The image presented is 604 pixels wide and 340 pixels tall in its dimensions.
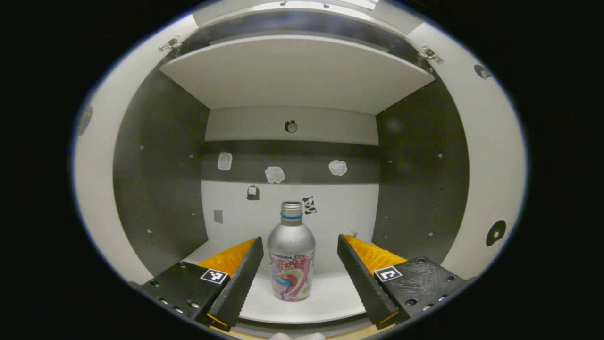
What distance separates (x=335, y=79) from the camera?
0.230 meters

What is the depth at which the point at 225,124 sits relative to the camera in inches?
13.19

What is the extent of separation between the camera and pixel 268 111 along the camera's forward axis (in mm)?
348

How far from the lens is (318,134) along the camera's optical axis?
359 mm

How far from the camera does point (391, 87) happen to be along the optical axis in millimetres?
221

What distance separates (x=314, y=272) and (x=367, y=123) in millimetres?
445

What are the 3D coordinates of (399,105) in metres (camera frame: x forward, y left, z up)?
(0.265, -0.232, 0.177)

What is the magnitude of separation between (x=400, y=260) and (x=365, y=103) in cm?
37.1

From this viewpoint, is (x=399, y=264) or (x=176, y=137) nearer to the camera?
(x=399, y=264)

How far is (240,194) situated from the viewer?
336mm

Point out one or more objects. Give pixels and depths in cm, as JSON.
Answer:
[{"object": "bottle", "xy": [291, 258], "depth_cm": 14.1}]

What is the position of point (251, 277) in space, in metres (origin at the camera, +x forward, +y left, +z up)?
(0.093, 0.042, -0.101)

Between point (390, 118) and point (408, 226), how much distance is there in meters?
0.295

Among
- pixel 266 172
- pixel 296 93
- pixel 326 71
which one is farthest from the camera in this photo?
pixel 266 172

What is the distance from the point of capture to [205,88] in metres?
0.224

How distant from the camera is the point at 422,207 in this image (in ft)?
0.681

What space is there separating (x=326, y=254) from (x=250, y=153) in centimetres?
34.8

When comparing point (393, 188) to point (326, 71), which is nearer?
point (326, 71)
